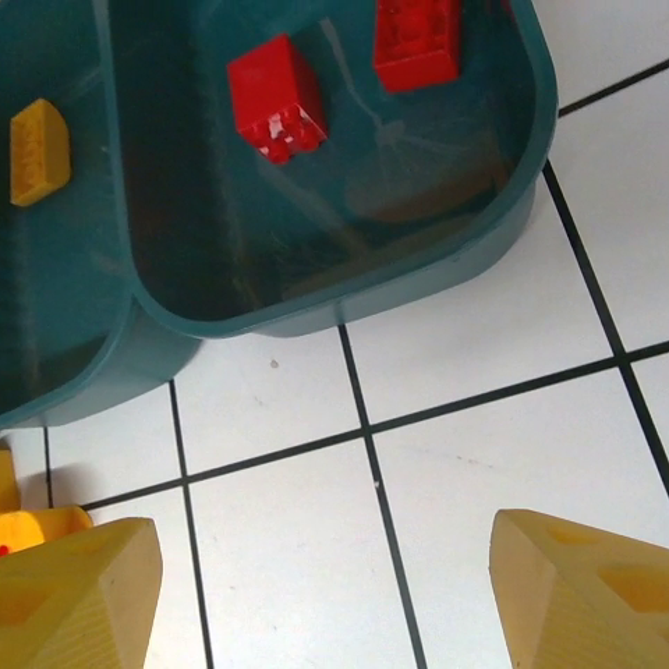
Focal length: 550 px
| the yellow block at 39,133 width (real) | 3.8 cm |
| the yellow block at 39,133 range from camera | 34.5 cm |
